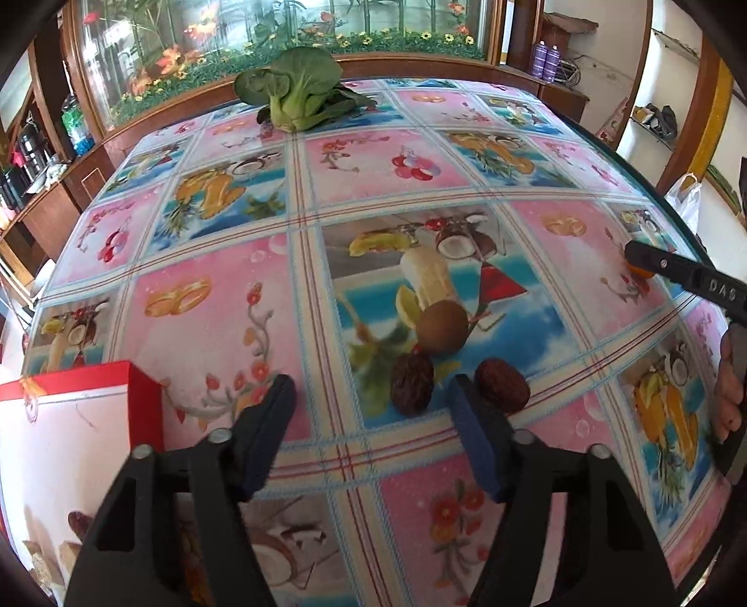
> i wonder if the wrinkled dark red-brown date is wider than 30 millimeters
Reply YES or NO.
NO
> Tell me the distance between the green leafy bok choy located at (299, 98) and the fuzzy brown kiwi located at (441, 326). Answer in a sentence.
It's about 281 millimeters.
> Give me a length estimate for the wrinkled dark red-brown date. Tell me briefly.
Approximately 28 millimeters.
